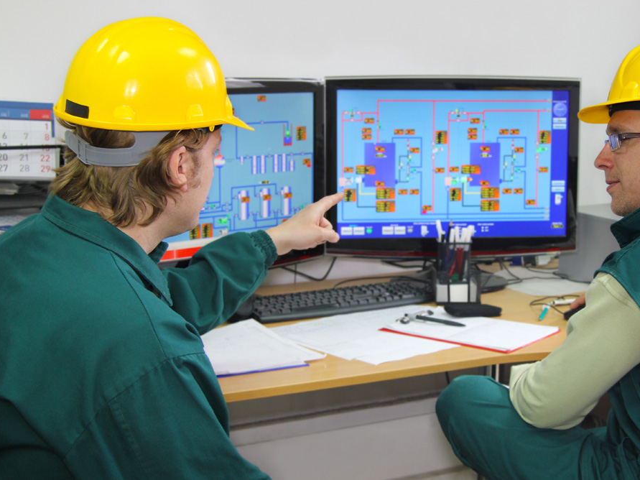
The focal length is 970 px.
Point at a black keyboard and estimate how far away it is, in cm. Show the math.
Location: (335, 300)
Edges: (236, 312), (433, 291)
Size in pixels = √((433 - 236)² + (312 - 291)²) = 198 px
Physical size ≈ 39.7 cm
Depth = focal length · physical size / size in pixels = 970 · 39.7 / 198 = 194.5 cm
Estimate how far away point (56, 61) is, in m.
1.868
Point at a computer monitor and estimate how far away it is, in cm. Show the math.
Location: (453, 162)
Edges: (327, 162), (577, 162)
Size in pixels = 577 - 327 = 250 px
Physical size ≈ 53.9 cm
Depth = focal length · physical size / size in pixels = 970 · 53.9 / 250 = 209.1 cm
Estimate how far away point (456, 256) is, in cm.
199.0
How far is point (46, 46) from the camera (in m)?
1.855
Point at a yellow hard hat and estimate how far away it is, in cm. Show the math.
Location: (145, 80)
Edges: (66, 77), (223, 82)
Size in pixels = √((223 - 66)² + (82 - 77)²) = 157 px
Physical size ≈ 21.5 cm
Depth = focal length · physical size / size in pixels = 970 · 21.5 / 157 = 132.8 cm
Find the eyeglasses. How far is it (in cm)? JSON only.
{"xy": [623, 136], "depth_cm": 159.5}
